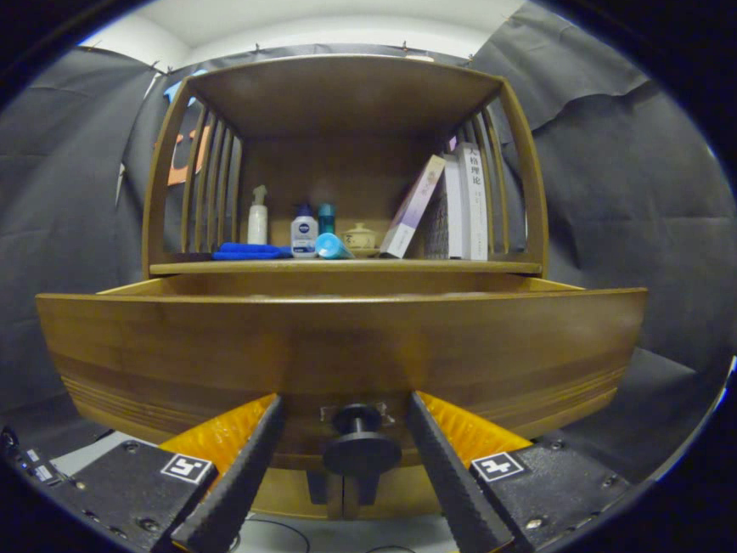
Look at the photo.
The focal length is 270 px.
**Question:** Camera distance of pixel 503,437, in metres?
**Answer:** 0.084 m

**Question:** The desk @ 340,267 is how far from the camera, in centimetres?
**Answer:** 29.8 cm

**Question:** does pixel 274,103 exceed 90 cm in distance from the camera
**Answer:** no

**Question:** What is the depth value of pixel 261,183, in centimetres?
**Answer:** 60.2 cm

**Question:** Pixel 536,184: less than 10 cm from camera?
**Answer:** no

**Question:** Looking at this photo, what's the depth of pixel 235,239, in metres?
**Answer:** 0.587 m

